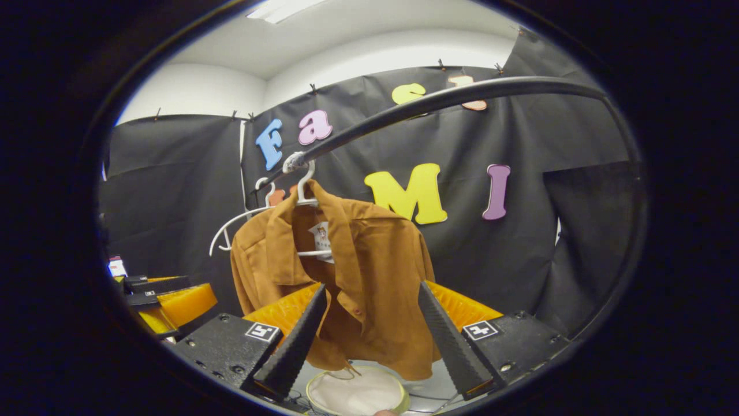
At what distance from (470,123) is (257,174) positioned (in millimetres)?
1240

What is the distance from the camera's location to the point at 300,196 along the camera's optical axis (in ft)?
0.949

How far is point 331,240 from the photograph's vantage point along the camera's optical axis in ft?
0.850

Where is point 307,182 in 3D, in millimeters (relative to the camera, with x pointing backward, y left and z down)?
(-300, 108, -57)

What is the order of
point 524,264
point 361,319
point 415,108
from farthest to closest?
point 524,264 → point 361,319 → point 415,108

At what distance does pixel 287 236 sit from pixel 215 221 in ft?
2.840

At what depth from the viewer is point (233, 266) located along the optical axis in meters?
0.288

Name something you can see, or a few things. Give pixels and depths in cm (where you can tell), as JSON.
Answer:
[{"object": "hanger", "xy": [302, 200]}, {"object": "shirt", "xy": [346, 277], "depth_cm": 26.5}, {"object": "rail", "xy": [451, 99], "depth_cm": 11.6}, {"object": "hamper", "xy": [355, 393]}]

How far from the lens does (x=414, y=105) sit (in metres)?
0.137

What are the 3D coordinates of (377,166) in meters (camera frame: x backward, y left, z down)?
(-0.833, -0.031, -0.241)

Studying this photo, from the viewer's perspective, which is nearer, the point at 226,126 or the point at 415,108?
the point at 415,108

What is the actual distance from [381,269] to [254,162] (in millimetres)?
1127

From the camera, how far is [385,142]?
0.819 meters

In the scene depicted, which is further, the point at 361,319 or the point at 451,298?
the point at 361,319

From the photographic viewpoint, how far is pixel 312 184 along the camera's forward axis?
29.8cm

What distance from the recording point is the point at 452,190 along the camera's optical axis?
2.524 feet

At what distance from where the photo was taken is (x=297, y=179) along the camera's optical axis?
92.5 centimetres

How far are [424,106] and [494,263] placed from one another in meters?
0.930
